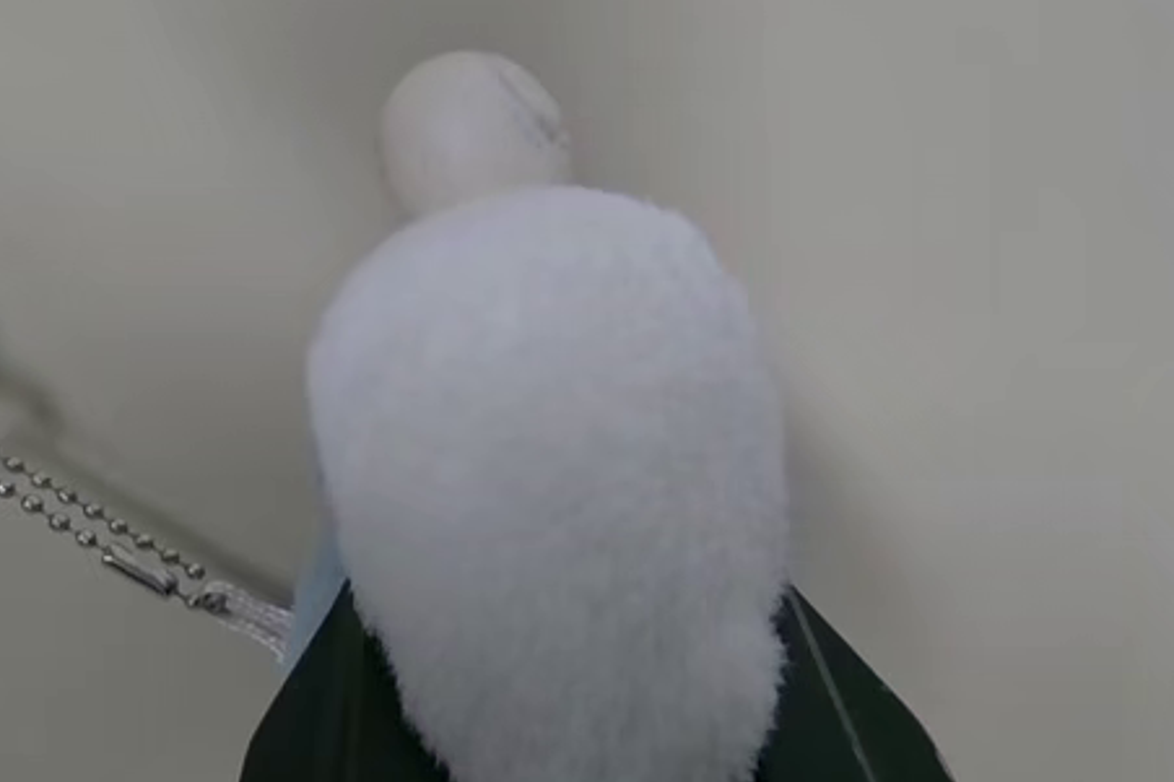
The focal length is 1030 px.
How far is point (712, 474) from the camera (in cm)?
6.8
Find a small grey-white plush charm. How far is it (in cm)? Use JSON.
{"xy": [546, 411], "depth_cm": 6.3}
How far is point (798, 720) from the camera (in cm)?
6.5
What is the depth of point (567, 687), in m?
0.06
